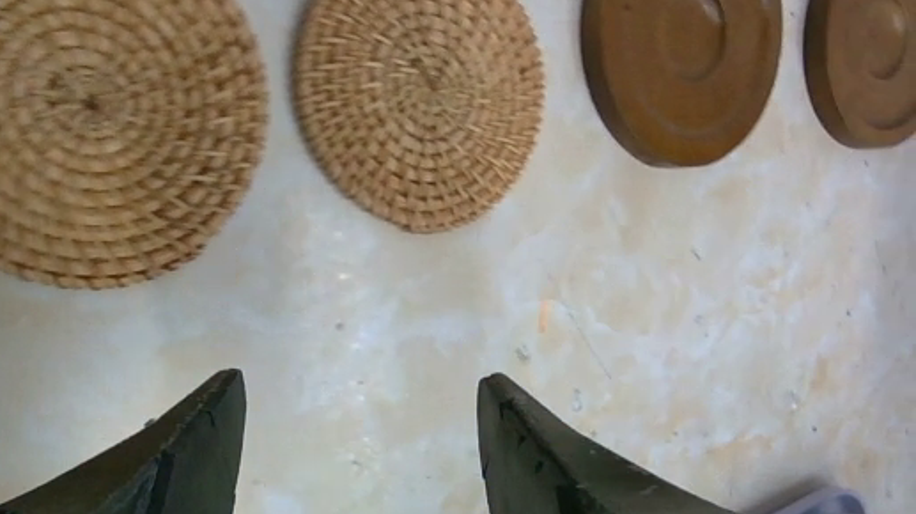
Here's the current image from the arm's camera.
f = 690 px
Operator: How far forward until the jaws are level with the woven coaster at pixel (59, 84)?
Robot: 8.5 cm
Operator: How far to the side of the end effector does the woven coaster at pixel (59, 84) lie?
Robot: 8.4 cm to the left
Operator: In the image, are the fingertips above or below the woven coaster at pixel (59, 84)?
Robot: below
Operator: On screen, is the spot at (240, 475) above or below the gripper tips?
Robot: below
